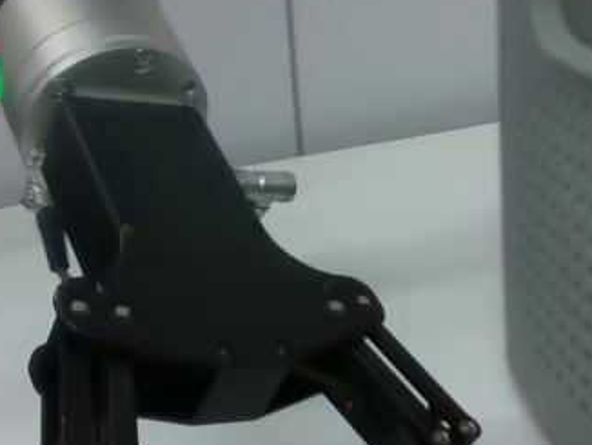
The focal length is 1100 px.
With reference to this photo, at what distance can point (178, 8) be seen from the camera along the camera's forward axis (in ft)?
2.318

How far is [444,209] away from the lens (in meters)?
0.625

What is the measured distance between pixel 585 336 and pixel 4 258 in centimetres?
37.2

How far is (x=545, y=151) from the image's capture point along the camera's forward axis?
370 mm

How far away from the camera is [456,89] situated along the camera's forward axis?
76.5 cm

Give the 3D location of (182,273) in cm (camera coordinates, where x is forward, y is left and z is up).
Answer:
(27.0, 2.8, -1.3)

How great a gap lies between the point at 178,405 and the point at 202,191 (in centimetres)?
6.2

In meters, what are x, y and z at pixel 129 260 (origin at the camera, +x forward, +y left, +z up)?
(0.266, 0.041, -0.009)

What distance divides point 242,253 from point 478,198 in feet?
1.220

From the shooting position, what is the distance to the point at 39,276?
23.56 inches

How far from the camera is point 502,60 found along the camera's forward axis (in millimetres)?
398

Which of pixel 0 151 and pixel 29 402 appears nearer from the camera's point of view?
pixel 29 402

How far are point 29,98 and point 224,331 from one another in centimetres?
10.2

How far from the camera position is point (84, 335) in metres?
0.245

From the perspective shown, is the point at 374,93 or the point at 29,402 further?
the point at 374,93

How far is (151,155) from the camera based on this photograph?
0.986 feet

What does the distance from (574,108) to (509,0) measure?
0.169 feet

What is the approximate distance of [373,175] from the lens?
68.6cm

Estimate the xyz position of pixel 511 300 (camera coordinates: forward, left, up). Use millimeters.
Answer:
(431, -83, -30)

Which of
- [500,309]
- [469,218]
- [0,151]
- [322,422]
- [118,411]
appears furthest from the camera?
[0,151]

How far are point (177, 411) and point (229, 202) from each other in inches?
2.44

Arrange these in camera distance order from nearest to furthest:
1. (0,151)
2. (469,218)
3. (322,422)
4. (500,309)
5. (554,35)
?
(554,35), (322,422), (500,309), (469,218), (0,151)

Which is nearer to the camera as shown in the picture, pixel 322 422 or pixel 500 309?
pixel 322 422
